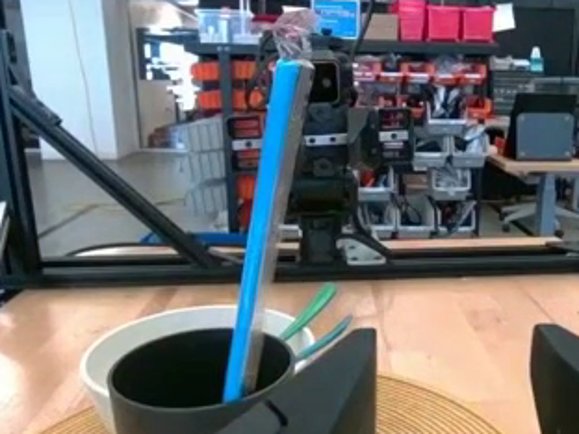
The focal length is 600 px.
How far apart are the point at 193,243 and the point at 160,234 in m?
0.04

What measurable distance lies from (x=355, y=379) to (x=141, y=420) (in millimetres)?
170

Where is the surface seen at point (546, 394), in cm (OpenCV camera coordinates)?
(4.1, 2.8, 8.9)

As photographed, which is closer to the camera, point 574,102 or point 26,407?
point 26,407

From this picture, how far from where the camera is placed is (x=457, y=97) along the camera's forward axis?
222.7cm

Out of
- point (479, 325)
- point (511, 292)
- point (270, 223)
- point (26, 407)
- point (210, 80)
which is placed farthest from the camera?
point (210, 80)

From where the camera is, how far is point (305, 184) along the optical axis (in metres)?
0.73

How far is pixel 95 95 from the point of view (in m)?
5.52

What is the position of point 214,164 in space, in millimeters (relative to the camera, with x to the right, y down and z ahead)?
(-323, -235, 2815)

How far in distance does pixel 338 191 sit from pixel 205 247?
0.597 feet

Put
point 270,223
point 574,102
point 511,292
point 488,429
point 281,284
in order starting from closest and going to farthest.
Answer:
point 270,223 < point 488,429 < point 511,292 < point 281,284 < point 574,102

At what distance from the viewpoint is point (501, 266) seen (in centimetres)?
74.8

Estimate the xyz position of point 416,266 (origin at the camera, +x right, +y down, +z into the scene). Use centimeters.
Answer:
(16.4, 6.4, 75.4)

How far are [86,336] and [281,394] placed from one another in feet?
1.96

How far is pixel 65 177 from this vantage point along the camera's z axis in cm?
518.4

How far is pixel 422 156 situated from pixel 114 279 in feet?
5.42

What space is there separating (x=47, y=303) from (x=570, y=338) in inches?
28.34

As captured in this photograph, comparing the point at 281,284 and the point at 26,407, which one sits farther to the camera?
the point at 281,284

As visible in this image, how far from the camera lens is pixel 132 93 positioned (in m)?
5.59

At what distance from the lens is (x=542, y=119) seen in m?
2.23

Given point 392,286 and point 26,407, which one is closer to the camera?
point 26,407

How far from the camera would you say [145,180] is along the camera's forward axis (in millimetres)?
4751

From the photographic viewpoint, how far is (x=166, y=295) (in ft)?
2.40
